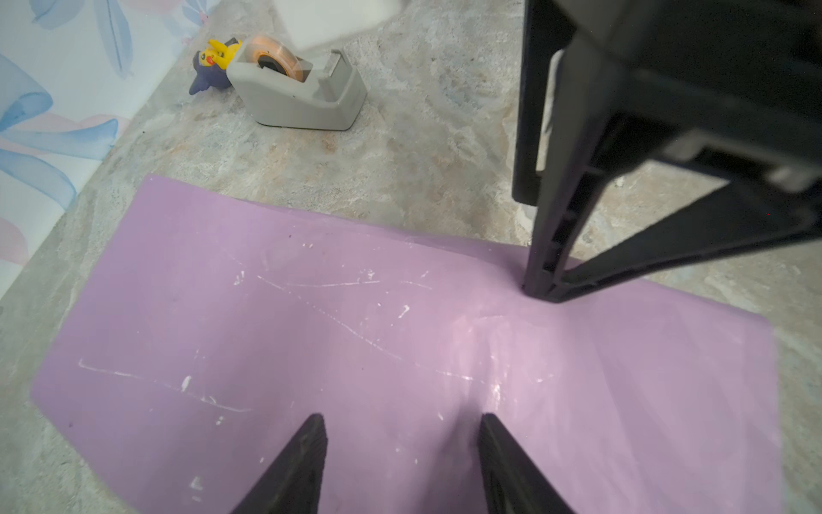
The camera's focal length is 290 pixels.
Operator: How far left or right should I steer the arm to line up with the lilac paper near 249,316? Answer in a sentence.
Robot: The side offset from the fingertips to the lilac paper near 249,316 works out to 3 in to the left.
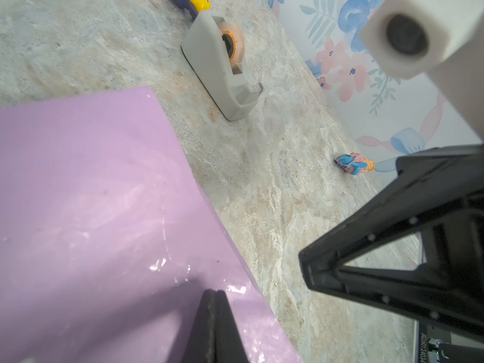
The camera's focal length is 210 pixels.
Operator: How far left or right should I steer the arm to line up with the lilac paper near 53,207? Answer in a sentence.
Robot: The side offset from the fingertips to the lilac paper near 53,207 works out to 2 in to the left.
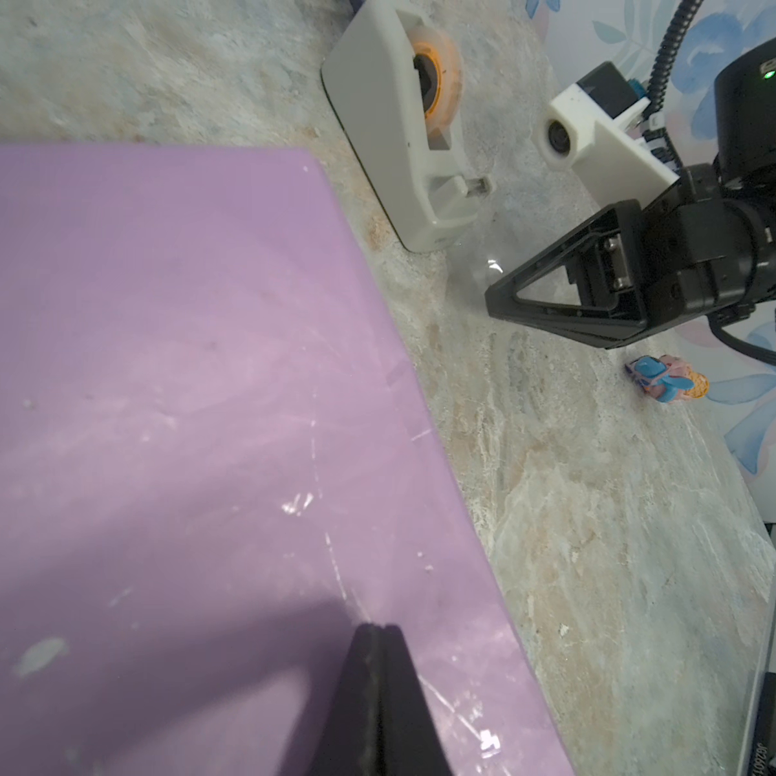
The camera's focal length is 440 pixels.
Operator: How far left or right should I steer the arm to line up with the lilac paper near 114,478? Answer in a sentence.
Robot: The side offset from the fingertips to the lilac paper near 114,478 works out to 2 in to the left.
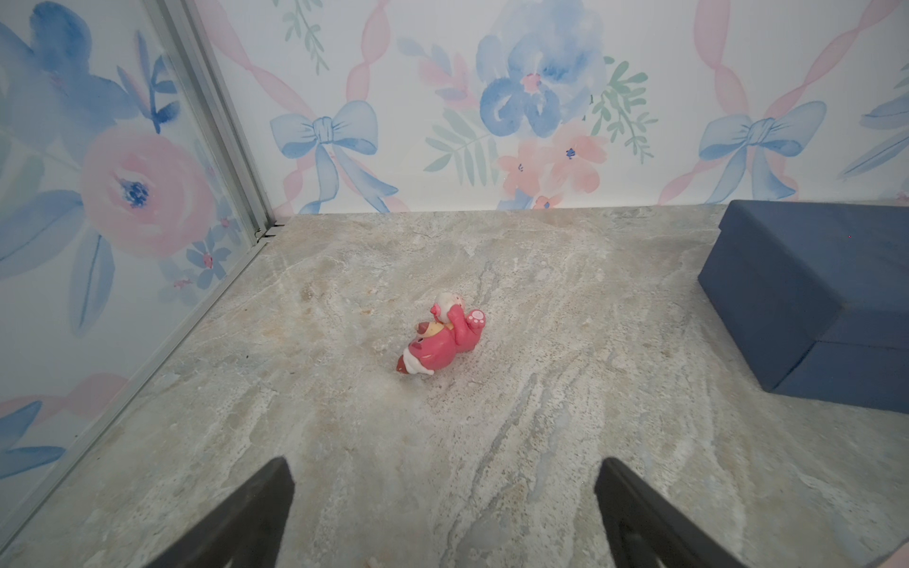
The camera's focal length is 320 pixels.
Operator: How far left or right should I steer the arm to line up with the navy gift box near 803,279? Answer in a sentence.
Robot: The side offset from the fingertips to the navy gift box near 803,279 works out to 9 in to the right.
